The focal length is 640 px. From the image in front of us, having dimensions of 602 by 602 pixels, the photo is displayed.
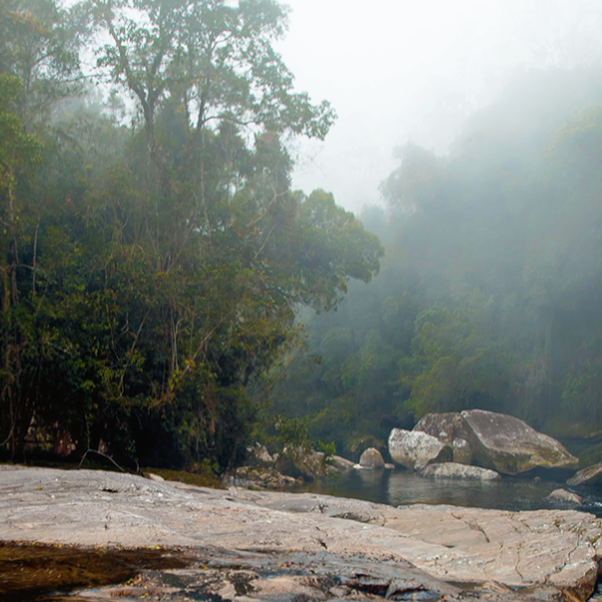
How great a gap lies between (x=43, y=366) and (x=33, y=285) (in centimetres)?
166

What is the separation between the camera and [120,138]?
2035cm

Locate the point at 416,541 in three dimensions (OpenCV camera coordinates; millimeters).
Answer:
(1247, 2567, 6867)

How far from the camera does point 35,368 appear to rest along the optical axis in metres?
12.3

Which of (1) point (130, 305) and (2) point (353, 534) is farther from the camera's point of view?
(1) point (130, 305)

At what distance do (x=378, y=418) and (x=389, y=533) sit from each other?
2766cm

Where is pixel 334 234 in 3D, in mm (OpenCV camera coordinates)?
(1242, -2412, 22884)

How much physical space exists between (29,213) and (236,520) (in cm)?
902

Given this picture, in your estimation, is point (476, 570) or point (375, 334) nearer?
point (476, 570)

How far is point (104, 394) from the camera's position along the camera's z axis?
12.4m

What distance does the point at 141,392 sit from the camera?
43.2ft

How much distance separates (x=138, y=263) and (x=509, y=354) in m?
21.6

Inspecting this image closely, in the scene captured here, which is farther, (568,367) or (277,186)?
(568,367)

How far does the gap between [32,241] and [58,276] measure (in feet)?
2.90

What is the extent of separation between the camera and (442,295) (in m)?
36.3

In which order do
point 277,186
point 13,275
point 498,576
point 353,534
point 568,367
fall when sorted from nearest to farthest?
point 498,576, point 353,534, point 13,275, point 277,186, point 568,367

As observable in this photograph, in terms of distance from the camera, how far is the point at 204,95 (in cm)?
1810

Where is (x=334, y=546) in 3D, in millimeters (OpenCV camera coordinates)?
(332, 2315, 6139)

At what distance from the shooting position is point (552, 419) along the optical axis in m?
28.1

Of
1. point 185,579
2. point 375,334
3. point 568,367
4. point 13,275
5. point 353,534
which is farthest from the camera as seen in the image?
point 375,334

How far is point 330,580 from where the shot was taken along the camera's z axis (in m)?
4.82

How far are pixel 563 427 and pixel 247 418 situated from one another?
17.7 meters

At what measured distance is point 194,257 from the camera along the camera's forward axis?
51.3 ft
